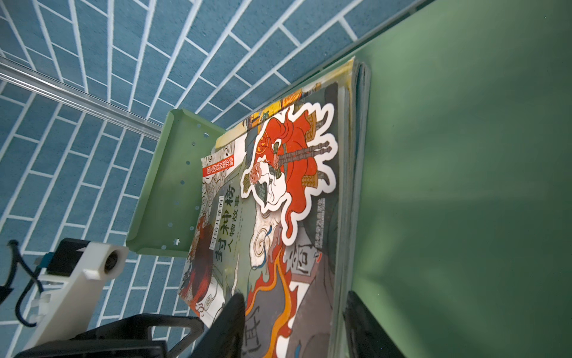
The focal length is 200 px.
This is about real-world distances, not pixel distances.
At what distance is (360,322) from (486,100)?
0.110m

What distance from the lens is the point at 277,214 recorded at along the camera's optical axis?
156 millimetres

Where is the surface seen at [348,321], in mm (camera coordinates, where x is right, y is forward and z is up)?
(24, 85, -53)

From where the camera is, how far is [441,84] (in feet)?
0.362

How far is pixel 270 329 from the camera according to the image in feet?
0.442

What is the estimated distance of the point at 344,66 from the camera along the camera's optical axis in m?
0.139

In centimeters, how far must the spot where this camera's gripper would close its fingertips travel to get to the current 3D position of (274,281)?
5.0

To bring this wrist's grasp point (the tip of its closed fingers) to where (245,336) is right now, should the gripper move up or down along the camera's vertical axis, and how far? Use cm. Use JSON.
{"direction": "down", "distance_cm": 5.1}

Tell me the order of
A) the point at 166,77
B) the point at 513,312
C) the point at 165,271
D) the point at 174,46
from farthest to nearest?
the point at 165,271 > the point at 166,77 > the point at 174,46 > the point at 513,312

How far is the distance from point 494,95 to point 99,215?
714 mm

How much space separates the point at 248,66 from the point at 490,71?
314 millimetres

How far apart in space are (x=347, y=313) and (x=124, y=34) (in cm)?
45.0

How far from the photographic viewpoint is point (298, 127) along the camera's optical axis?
0.523 feet

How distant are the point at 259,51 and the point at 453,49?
261mm

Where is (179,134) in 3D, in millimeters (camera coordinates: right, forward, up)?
(-168, 304, 74)

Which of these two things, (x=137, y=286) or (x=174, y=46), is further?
(x=137, y=286)

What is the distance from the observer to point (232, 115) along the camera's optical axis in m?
0.473

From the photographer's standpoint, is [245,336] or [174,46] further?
[174,46]

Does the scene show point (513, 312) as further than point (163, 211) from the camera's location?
No

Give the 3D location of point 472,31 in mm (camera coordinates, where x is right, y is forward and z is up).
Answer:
(96, 106, 77)

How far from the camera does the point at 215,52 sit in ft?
1.029

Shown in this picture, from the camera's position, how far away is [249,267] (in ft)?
0.548

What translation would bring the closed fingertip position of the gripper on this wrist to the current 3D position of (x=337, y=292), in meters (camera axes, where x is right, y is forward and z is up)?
(0.027, 0.016, -0.004)

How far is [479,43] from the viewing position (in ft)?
0.337

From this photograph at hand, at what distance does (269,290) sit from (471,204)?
126 millimetres

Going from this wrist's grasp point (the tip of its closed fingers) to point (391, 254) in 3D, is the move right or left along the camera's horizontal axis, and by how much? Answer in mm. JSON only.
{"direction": "right", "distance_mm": 54}

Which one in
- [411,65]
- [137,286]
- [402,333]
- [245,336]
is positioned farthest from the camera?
[137,286]
